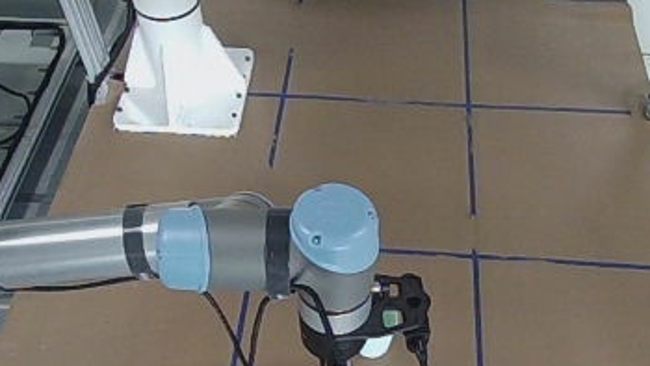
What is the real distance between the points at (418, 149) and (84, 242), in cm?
83.1
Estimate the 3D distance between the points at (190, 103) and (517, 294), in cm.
77.0
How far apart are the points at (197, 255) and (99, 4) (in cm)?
97.8
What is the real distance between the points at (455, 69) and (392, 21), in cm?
22.7
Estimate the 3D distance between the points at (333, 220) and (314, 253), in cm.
3.2
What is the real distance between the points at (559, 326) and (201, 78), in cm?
85.8
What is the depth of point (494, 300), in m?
1.19
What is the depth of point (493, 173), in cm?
135.8
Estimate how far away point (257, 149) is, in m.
1.39
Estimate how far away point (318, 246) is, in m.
0.57
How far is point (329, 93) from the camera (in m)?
1.49
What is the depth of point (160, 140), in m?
1.41
